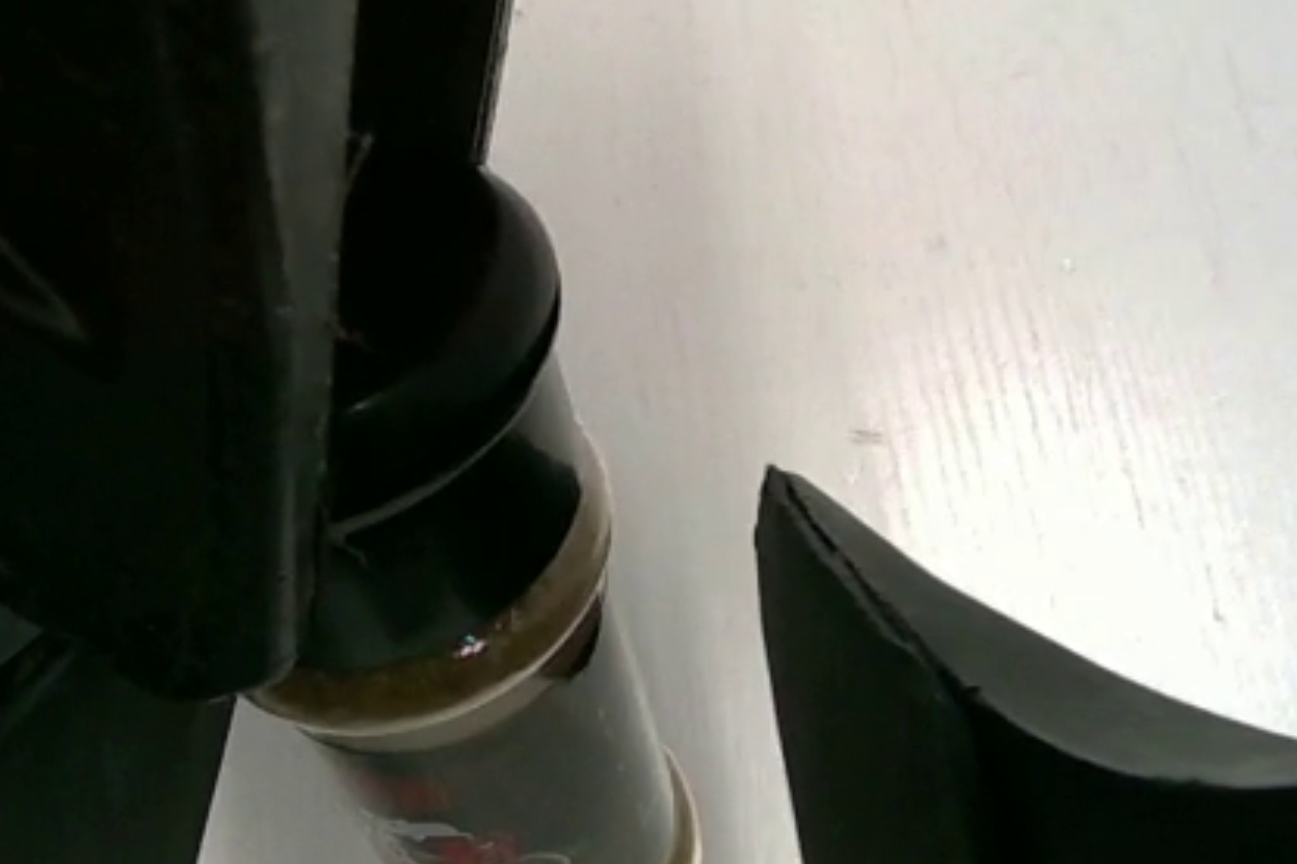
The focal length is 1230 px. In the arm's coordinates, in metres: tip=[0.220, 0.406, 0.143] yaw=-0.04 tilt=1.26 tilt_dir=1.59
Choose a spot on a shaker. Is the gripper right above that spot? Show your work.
Shaker: pixel (512, 768)
Spot straight below the gripper: (507, 500)
Gap right in the picture ≈ 0.005 m
Gap up in the picture ≈ -0.033 m
Picture right, in the arm's axes = (cos(yaw), sin(yaw)) = (cos(-0.04), sin(-0.04)) = (0.999, -0.040)
Picture up, in the arm's axes = (-sin(yaw), cos(yaw)) = (0.040, 0.999)
Move = gap right × picture right + gap up × picture up = 0.005 × (0.999, -0.040) + (-0.033) × (0.040, 0.999) = (0.004, -0.033) m
Goal = tip + move = (0.220, 0.406) + (0.004, -0.033) = (0.224, 0.373) m
Length of the move = √(0.004² + (-0.033)²) = 0.033 m
Lined up (within 0.02 m)? 0.033 ≥ 0.02, so no
